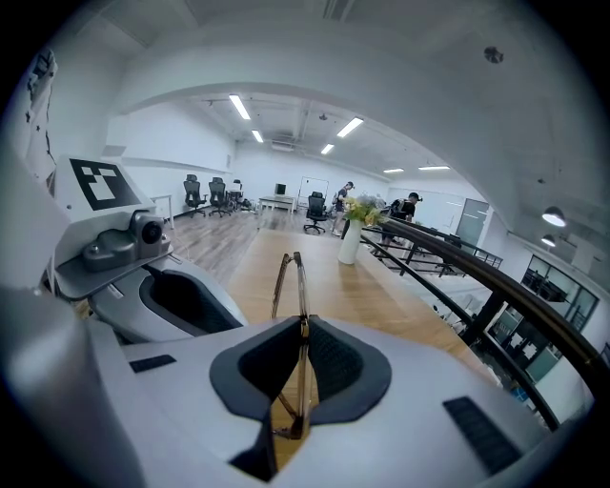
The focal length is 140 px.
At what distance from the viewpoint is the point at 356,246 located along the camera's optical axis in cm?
72.0

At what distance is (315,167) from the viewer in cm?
534.6

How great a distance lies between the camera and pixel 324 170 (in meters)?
5.357

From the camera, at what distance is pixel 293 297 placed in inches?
17.10

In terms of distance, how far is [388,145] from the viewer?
12.046 ft

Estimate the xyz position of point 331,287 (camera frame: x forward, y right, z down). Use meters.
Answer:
(0.524, 0.094, 0.162)

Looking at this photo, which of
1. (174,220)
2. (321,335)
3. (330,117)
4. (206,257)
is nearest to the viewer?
(321,335)

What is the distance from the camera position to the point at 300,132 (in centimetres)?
439.0

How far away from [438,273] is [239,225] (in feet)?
15.899

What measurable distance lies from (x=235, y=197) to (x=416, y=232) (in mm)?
5381

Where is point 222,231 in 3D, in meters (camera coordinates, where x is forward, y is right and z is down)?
(2.815, -1.791, -0.287)

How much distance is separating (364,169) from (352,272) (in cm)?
594.8

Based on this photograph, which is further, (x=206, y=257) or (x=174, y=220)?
(x=174, y=220)

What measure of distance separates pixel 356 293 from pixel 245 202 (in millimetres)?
5559

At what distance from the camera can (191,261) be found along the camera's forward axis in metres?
1.605

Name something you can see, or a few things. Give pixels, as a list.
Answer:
- glasses (302, 286)

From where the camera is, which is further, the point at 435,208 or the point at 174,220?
the point at 435,208

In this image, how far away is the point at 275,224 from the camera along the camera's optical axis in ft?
13.520
